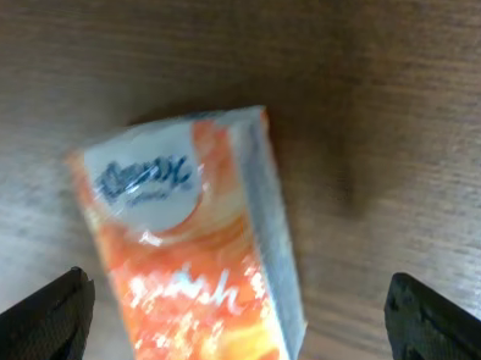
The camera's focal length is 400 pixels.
the crinkly orange-white packet at 180,187 lateral offset relative to the gripper (cm):
left 1.3
the crinkly orange-white packet at 180,187 camera depth (cm):
9.4
Cam-frame fingertip up/down to face the crinkly orange-white packet at 180,187:
up
